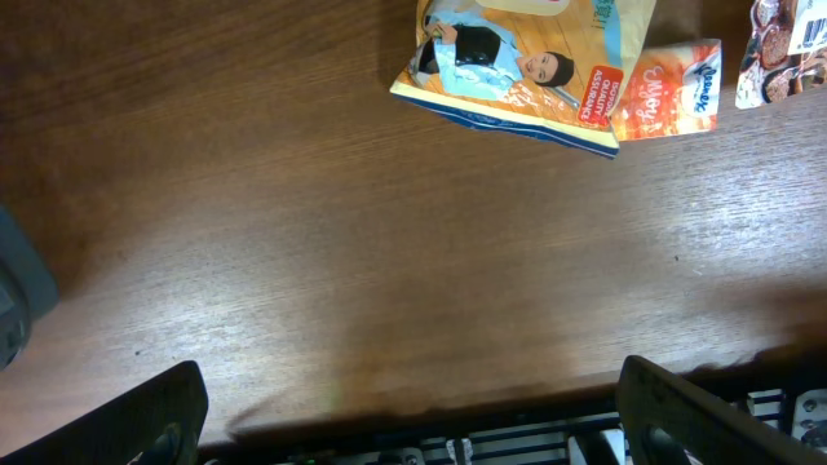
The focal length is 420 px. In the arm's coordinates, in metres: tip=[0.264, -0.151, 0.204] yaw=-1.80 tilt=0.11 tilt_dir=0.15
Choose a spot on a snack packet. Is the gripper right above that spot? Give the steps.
Snack packet: pixel (521, 66)
Where the gripper would land: (425, 174)
Gap right in the picture ≈ 0.049 m
Gap up in the picture ≈ 0.071 m
Picture right, in the arm's axes = (cos(yaw), sin(yaw)) = (cos(-1.80), sin(-1.80)) = (-0.227, -0.974)
Picture up, in the arm's axes = (-sin(yaw), cos(yaw)) = (0.974, -0.227)
Move = gap right * picture right + gap up * picture up = 0.049 * (-0.227, -0.974) + 0.071 * (0.974, -0.227) = (0.058, -0.064) m
Target = tip + move = (0.264, -0.151) + (0.058, -0.064) = (0.322, -0.215) m
Length of the move = sqrt(0.058^2 + (-0.064)^2) = 0.086 m
Lined up (within 0.02 m)? 0.086 >= 0.02, so no
